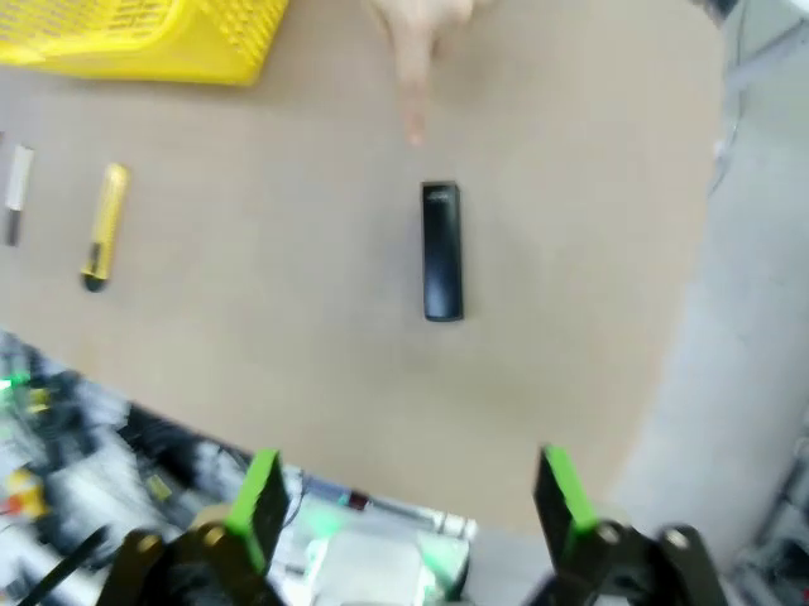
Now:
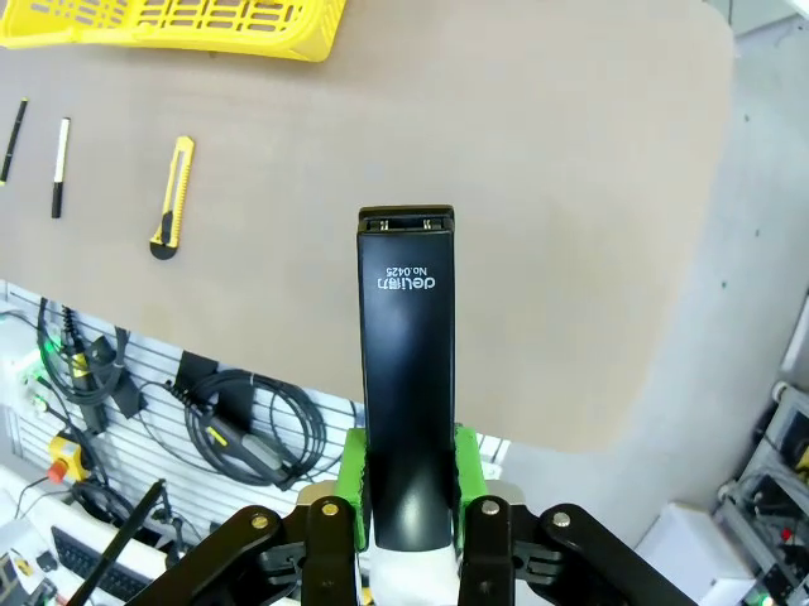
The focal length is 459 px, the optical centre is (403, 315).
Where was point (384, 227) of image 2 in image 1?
moved
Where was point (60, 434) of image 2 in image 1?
[25, 467]
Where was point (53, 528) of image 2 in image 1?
[20, 558]
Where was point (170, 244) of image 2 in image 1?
[98, 275]
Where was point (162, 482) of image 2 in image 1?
[112, 524]
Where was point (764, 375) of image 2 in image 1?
[785, 433]
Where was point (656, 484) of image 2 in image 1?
hidden
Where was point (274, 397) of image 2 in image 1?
[219, 453]
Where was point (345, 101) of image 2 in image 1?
[269, 123]
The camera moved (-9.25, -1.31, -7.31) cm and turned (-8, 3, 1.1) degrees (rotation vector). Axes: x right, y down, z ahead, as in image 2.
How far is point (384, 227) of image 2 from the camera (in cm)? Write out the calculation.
Match in image 1: it moved, so can't triangulate
Depth ≈ 12.0 cm
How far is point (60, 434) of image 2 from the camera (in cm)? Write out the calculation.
Match in image 1: (25, 467)
Lens distortion: too large to triangulate
Depth ≈ 72.2 cm
